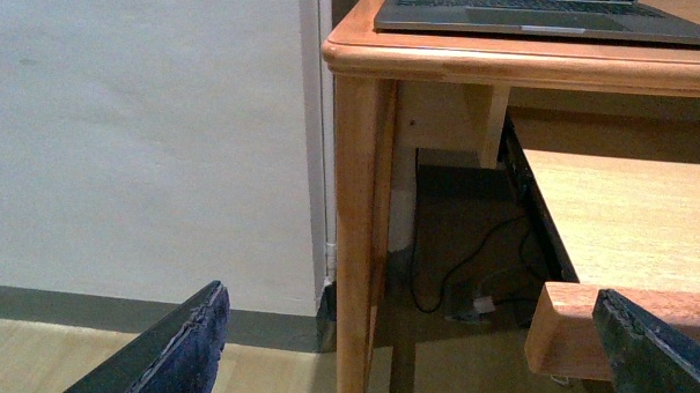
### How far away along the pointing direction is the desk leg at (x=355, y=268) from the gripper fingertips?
Roughly 0.316 meters.

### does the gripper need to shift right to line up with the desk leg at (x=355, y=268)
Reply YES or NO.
NO

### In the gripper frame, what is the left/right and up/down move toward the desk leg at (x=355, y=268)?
Left 0.023 meters, down 0.236 meters.

